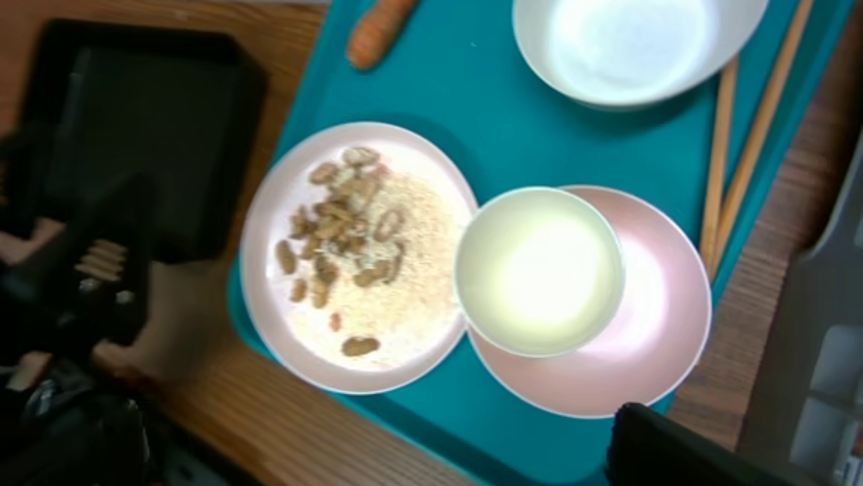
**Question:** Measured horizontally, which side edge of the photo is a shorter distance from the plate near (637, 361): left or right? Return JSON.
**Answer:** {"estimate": "right"}

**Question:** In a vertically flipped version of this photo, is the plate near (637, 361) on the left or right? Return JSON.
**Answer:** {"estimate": "right"}

